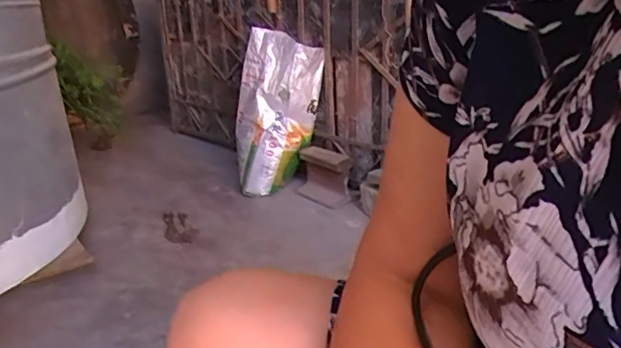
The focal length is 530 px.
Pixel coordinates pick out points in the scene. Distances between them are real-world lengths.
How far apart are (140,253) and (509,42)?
4.647ft

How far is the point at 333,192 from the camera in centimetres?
167.3

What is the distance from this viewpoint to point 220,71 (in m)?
2.061

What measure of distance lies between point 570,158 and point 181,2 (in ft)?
6.549

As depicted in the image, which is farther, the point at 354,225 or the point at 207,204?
the point at 207,204

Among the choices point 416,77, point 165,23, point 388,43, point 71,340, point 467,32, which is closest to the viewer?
point 467,32

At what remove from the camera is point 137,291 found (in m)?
1.277

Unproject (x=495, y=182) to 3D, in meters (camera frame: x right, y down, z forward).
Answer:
(0.073, 0.003, 0.207)

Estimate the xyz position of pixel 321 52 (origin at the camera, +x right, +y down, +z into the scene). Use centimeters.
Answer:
(3.4, -37.1, 161.0)

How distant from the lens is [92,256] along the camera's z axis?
1.351m

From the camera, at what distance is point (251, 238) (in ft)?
4.868

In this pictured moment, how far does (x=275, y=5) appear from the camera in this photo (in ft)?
5.433

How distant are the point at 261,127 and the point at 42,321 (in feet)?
2.698

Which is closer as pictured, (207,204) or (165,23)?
(207,204)

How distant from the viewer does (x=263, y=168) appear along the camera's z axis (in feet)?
5.582

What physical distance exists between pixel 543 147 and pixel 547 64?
0.105 ft

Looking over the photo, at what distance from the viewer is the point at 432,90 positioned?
268mm

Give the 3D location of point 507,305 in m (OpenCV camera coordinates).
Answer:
(0.073, 0.048, 0.195)

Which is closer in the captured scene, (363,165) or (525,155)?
(525,155)

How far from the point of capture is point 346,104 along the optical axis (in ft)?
5.305

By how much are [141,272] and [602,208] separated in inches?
52.58

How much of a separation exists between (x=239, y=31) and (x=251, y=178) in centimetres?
51.7

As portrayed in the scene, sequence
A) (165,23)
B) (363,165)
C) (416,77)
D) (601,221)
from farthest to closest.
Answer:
1. (165,23)
2. (363,165)
3. (416,77)
4. (601,221)
